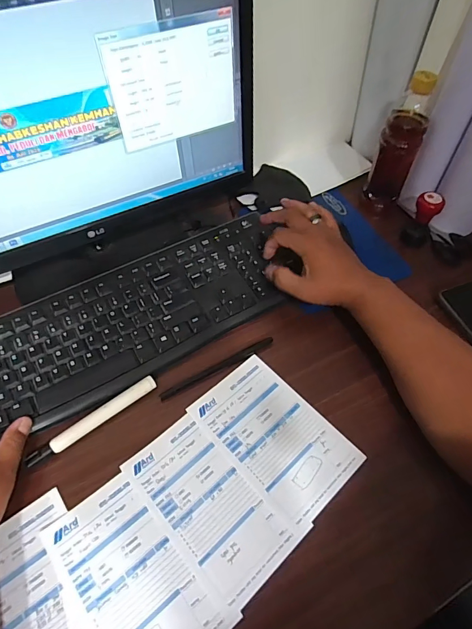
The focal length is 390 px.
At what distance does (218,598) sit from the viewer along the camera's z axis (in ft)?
1.076

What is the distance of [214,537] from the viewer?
1.166 feet

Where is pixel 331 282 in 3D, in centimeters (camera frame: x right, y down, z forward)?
(10.9, -3.7, 44.2)

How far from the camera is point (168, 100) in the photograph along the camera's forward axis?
404mm

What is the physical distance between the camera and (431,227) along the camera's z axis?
587mm

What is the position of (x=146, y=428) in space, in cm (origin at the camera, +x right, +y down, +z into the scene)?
(-9.4, 12.1, 40.9)

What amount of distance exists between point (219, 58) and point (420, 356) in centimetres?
36.7

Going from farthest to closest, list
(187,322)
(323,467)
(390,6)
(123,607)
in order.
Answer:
1. (390,6)
2. (187,322)
3. (323,467)
4. (123,607)

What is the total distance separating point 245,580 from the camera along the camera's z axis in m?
0.337

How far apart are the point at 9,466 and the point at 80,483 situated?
6.6cm

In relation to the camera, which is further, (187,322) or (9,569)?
(187,322)

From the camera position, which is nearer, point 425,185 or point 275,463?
point 275,463

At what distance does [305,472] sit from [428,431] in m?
0.129

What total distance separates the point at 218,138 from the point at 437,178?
0.328 metres

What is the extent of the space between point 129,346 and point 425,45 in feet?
1.844

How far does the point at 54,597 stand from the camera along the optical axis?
32.9cm

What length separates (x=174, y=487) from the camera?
37.9 cm

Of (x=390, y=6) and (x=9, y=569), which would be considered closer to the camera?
(x=9, y=569)

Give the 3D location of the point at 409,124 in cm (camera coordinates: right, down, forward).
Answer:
(22.8, -25.0, 50.8)

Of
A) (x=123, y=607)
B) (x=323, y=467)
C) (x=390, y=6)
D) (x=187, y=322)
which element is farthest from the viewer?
(x=390, y=6)

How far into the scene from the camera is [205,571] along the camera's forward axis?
0.339 m

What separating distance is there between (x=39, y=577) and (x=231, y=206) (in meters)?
0.519

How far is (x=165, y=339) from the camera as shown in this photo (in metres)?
0.452
